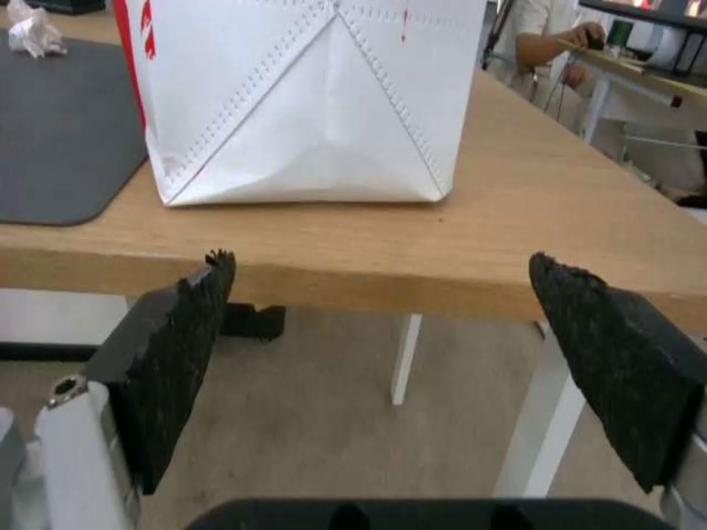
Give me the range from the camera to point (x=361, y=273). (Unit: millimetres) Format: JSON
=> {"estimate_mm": 224}
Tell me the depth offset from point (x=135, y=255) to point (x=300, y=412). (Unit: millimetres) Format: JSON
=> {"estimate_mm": 925}
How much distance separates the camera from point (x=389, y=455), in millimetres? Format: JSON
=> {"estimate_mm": 1089}
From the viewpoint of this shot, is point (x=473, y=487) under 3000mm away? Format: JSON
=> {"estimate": true}
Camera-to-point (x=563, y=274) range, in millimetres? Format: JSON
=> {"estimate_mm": 108}
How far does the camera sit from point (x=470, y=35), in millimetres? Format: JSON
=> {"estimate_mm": 245}
